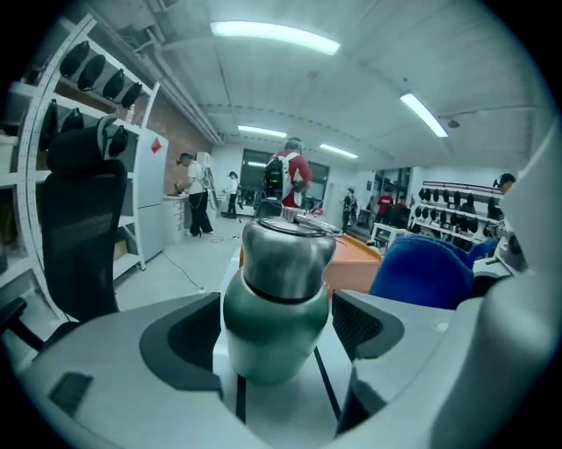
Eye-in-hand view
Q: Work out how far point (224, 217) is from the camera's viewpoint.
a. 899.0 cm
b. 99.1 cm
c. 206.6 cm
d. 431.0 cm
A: d.
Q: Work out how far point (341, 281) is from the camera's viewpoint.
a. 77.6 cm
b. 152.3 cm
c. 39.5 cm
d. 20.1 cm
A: d.
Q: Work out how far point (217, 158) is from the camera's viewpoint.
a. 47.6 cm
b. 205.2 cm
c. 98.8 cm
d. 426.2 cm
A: d.
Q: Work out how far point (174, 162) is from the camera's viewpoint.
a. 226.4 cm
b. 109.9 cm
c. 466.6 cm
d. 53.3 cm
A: a.
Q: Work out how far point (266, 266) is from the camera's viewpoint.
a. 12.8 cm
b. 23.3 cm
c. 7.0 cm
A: c.
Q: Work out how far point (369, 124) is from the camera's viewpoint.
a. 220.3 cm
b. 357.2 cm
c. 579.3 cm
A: a.
